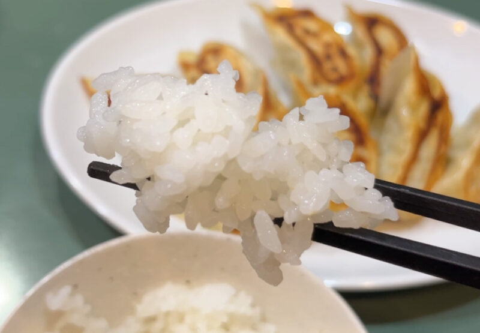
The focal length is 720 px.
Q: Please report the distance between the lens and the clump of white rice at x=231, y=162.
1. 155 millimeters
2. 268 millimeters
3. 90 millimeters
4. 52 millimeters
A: 1.
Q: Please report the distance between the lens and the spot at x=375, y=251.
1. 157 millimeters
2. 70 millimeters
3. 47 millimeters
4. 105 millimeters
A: 1.
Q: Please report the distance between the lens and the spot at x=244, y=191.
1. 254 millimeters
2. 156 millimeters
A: 2.
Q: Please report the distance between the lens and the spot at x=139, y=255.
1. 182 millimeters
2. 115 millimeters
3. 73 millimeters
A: 1.
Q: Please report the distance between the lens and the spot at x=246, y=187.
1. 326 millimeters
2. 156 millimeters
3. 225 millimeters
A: 2.
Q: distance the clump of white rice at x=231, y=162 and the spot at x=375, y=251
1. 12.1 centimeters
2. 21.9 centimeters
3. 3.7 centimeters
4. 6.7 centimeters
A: 3.
